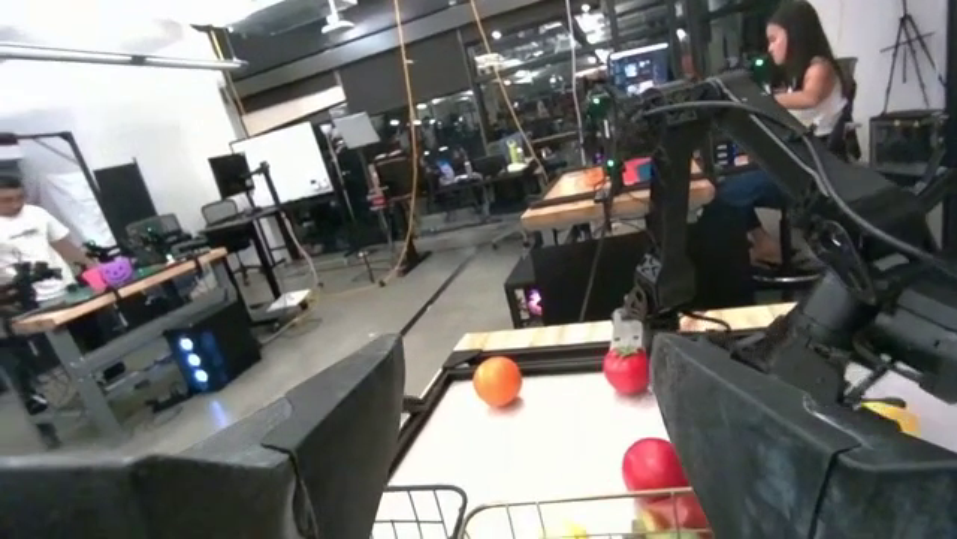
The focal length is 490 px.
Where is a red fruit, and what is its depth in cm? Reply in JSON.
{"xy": [625, 361], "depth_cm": 67.4}
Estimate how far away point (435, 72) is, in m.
4.700
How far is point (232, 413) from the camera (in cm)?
273.6
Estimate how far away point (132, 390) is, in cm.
289.2
